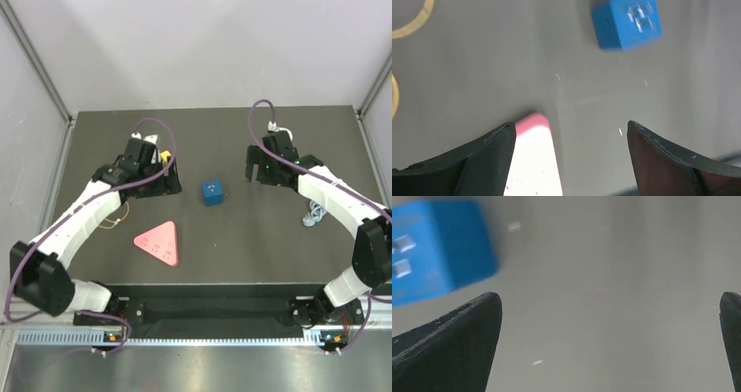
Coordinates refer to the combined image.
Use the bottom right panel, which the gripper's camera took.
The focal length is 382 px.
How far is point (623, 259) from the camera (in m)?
0.267
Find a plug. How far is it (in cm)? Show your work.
Pixel: (420, 252)
Edge pixels: (408, 201), (438, 296)
Span in pixels = sqrt((438 - 408)^2 + (296 - 201)^2) = 100 px
Physical span: about 6.0 cm
Depth = focal length * physical span / span in pixels = 382 * 6.0 / 100 = 22.9 cm
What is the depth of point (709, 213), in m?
0.250
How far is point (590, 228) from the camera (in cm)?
26.8
